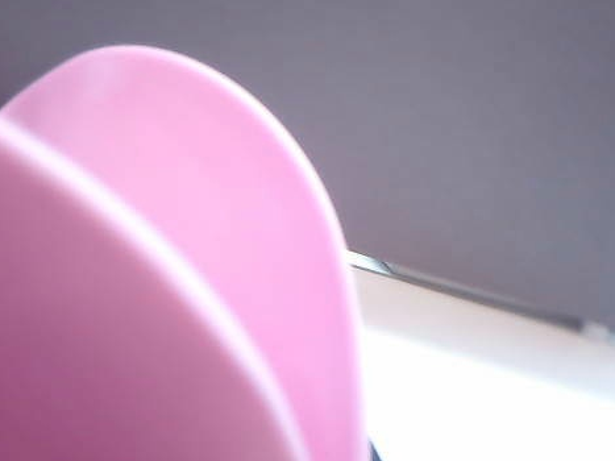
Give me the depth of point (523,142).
That's 20.2 inches.
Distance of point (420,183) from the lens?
Approximately 21.5 inches.
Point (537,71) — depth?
Its depth is about 18.8 inches.
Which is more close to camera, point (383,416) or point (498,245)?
Point (383,416), it seems.
